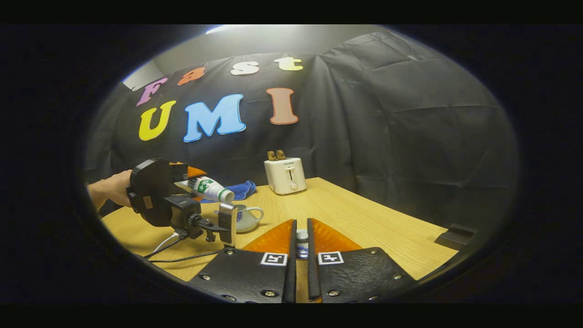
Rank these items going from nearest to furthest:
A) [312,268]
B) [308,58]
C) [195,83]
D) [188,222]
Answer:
[312,268]
[188,222]
[195,83]
[308,58]

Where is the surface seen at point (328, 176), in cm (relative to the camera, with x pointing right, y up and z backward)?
(21.4, -5.8, -83.9)

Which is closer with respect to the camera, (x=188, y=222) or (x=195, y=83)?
(x=188, y=222)

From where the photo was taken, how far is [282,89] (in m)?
0.78

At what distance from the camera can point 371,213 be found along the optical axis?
30.0 cm

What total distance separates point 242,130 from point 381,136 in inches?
26.82

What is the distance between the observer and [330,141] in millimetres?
806

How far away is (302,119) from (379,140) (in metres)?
0.46

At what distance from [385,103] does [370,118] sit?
4.51 inches

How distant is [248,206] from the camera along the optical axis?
0.48m

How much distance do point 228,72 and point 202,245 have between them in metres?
1.10

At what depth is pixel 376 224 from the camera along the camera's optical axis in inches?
9.77

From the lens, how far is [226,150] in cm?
70.7

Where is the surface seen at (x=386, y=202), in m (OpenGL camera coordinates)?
(0.434, -0.180, -0.552)

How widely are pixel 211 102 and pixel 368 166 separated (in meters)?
0.94

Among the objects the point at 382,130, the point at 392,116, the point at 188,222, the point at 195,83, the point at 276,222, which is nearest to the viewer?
the point at 188,222

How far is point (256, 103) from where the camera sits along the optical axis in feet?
2.41

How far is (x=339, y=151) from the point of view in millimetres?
780

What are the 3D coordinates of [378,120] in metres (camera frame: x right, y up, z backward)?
(0.387, 0.238, -0.541)

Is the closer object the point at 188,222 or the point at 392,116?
the point at 188,222

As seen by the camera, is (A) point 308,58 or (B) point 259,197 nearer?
(B) point 259,197

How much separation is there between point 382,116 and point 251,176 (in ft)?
2.41

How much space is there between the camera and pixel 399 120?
44.2cm
